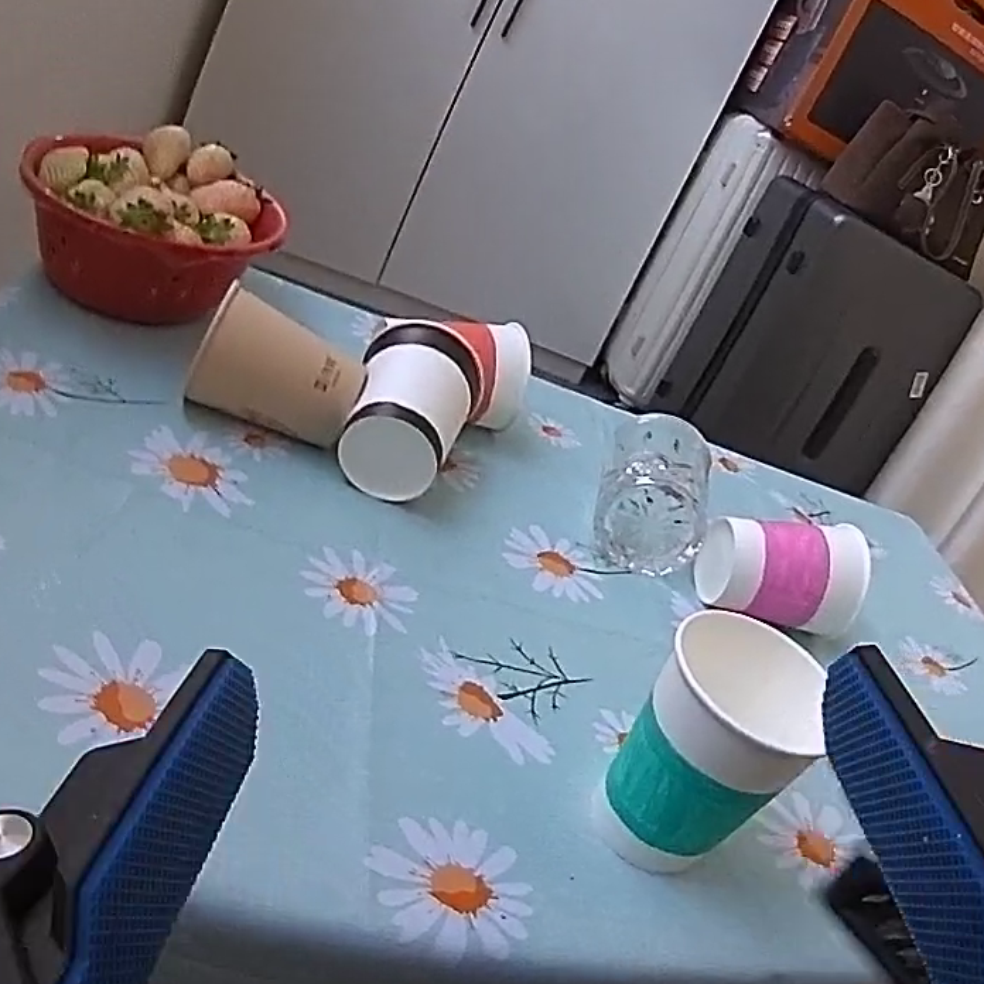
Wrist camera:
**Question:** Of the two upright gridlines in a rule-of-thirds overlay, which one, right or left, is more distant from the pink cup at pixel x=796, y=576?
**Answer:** left

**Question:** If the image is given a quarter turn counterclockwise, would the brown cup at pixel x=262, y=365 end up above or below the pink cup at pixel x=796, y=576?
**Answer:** below

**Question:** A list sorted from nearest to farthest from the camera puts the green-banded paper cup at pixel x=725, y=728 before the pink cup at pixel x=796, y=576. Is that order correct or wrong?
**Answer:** correct

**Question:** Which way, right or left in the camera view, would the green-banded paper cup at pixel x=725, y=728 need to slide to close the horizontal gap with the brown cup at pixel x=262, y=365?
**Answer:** left

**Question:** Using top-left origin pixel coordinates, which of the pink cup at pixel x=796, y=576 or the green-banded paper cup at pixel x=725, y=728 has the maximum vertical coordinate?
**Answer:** the green-banded paper cup

